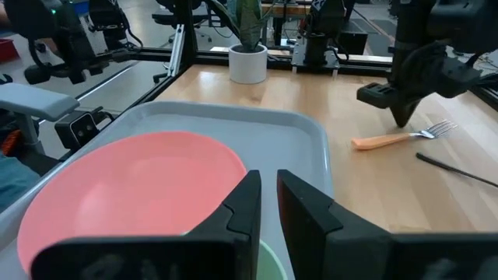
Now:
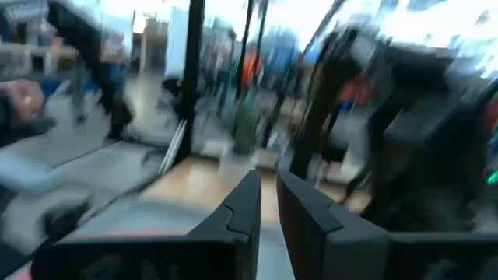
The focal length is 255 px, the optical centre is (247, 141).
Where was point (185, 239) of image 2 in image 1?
on the gripper
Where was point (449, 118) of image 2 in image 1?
moved
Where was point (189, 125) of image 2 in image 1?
[189, 28]
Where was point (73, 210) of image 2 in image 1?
[85, 119]
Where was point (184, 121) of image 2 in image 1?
[181, 26]
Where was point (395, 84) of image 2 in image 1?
out of view
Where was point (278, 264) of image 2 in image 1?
[299, 148]
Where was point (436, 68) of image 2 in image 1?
out of view
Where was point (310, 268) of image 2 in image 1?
on the gripper
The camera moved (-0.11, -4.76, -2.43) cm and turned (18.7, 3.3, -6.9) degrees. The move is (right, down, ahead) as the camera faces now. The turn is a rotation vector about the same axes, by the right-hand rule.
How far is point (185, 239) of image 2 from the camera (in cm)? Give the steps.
Same point in image 1: it moves with the camera, so can't triangulate
Depth by eye ≈ 3.5 cm
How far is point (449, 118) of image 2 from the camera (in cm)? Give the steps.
Same point in image 1: it moved, so can't triangulate
Depth by eye ≈ 20.7 cm
